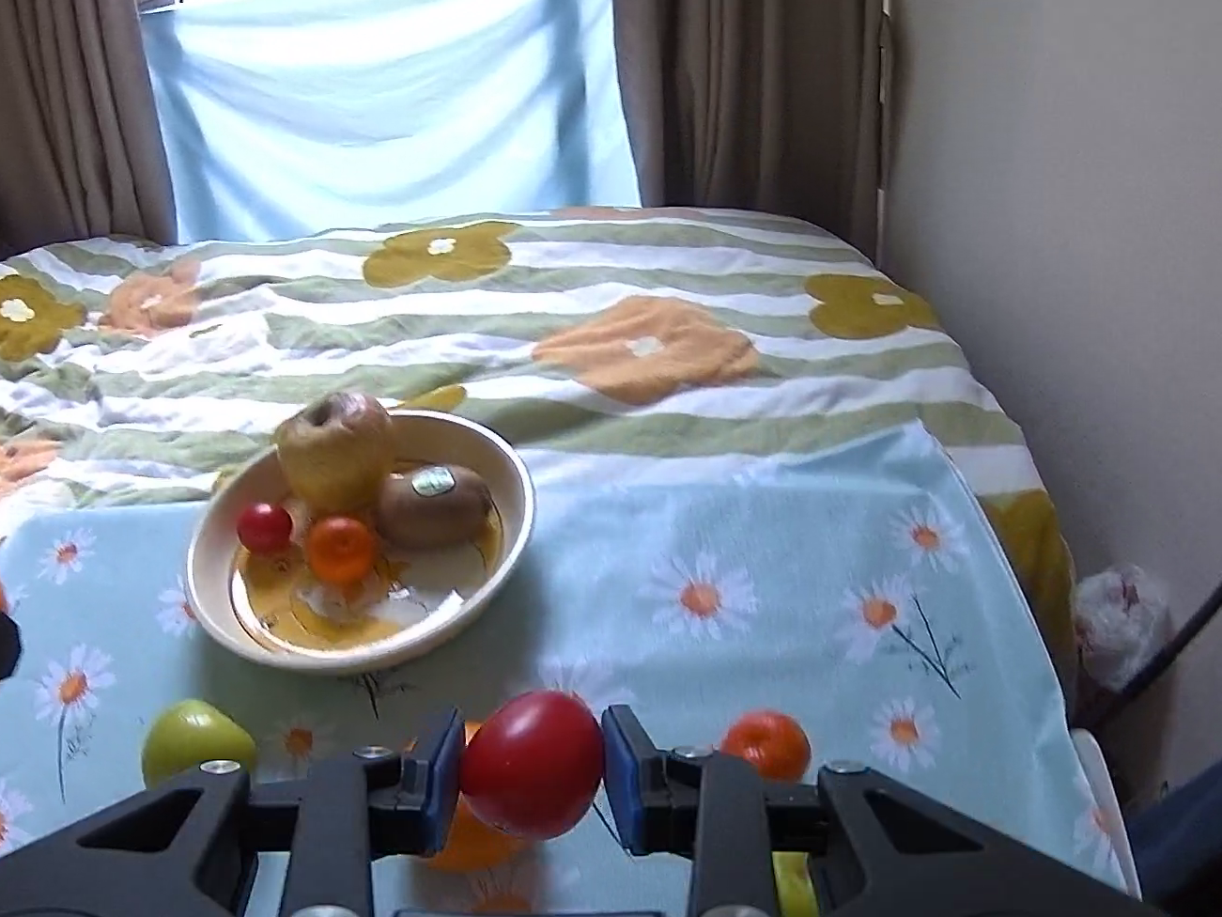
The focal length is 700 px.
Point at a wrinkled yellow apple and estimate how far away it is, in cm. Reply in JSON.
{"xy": [334, 446], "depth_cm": 37.4}
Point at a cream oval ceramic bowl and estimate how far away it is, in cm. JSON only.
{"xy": [507, 513], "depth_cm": 38.6}
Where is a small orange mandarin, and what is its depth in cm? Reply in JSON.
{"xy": [342, 546], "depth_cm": 35.8}
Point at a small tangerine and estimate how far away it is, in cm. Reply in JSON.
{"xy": [766, 741], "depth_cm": 26.4}
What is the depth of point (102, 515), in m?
0.454
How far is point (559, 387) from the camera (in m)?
0.792
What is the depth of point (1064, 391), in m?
0.744
